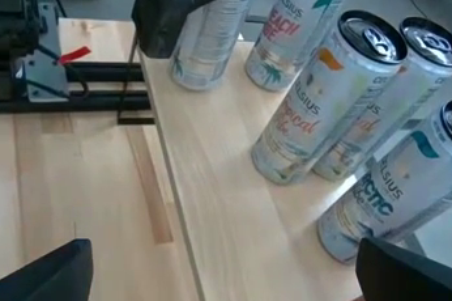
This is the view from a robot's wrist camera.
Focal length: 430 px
**Question:** Drag the dark lid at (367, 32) horizontally toward the nearest side edge of the frame. Which of its sides is at the front, left or right?
**Answer:** right

**Question:** Counting pixel columns from the left edge, does the dark lid come after the middle column?
**Answer:** yes

